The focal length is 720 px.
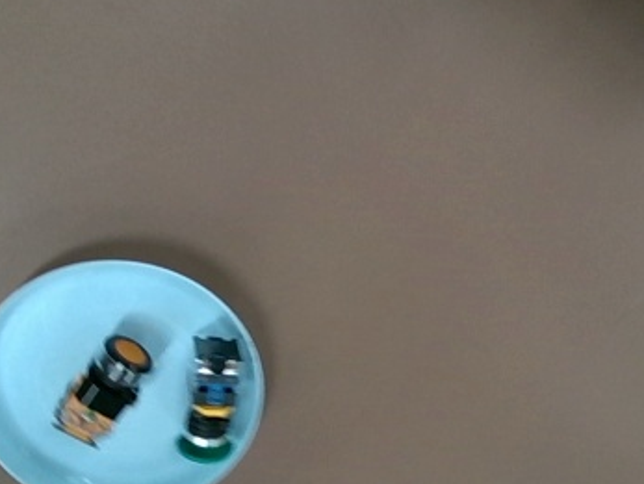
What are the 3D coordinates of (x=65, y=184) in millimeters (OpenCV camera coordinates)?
(-153, -34, 426)

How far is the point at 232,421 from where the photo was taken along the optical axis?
47.9 centimetres

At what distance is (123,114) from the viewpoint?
1.380ft

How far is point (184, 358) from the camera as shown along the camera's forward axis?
0.470 meters

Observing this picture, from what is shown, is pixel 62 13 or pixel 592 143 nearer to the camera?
pixel 62 13

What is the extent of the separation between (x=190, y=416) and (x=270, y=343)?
2.80 inches

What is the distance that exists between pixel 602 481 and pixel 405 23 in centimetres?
38.3

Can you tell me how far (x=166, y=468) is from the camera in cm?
49.3

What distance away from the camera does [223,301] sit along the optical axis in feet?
1.523

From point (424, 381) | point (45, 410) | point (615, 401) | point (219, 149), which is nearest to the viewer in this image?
point (219, 149)

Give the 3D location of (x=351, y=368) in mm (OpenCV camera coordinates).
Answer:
(20, 88, 495)

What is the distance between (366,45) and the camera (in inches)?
17.09

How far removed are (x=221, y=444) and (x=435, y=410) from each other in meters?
0.157

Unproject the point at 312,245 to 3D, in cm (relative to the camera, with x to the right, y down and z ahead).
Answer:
(-0.6, 0.3, 46.4)

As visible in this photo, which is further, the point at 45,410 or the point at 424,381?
the point at 424,381

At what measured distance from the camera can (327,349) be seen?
1.600ft

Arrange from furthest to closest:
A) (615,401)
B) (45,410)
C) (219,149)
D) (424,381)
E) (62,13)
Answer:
(615,401), (424,381), (45,410), (219,149), (62,13)

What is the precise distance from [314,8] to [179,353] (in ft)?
0.756

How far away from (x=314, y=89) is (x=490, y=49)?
4.33 inches

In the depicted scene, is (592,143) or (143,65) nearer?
(143,65)

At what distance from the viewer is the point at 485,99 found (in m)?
0.455

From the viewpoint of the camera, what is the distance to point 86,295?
446mm

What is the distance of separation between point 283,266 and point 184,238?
0.214 feet
